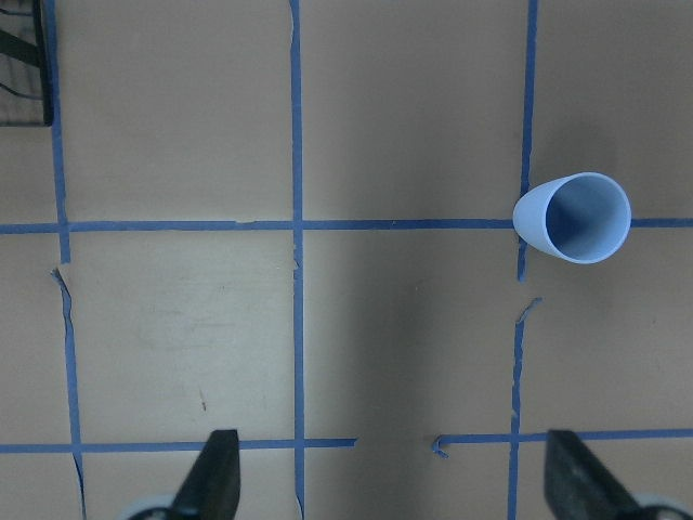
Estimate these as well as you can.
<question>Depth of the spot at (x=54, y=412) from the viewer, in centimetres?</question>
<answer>53.6 cm</answer>
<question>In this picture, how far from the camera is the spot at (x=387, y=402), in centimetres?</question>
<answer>55.1 cm</answer>
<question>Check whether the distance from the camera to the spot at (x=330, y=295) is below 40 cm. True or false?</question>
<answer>False</answer>
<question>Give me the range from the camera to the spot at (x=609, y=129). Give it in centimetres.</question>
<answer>52.9 cm</answer>
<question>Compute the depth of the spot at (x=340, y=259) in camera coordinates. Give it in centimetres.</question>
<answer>53.1 cm</answer>
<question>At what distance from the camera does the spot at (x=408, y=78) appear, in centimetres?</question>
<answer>51.4 cm</answer>
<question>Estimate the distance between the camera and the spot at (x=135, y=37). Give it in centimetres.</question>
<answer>49.8 cm</answer>
